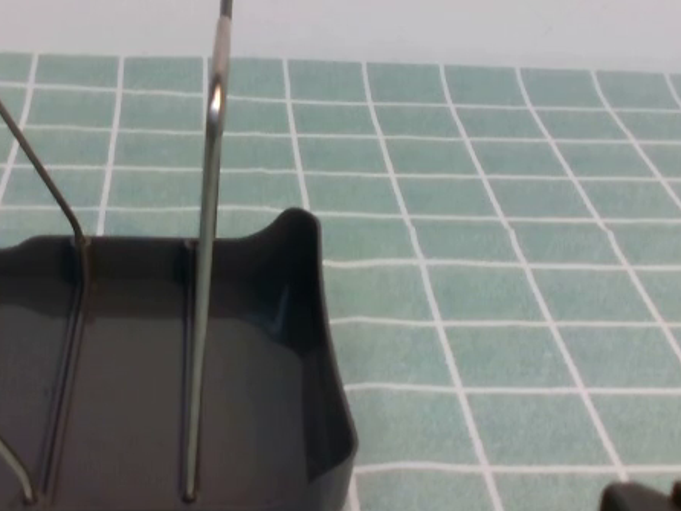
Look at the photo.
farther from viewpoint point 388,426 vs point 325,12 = point 325,12
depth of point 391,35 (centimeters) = 57.8
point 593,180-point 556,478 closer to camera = point 556,478
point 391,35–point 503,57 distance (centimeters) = 7.4
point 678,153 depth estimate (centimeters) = 54.6
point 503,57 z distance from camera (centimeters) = 59.7
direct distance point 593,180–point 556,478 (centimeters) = 21.4
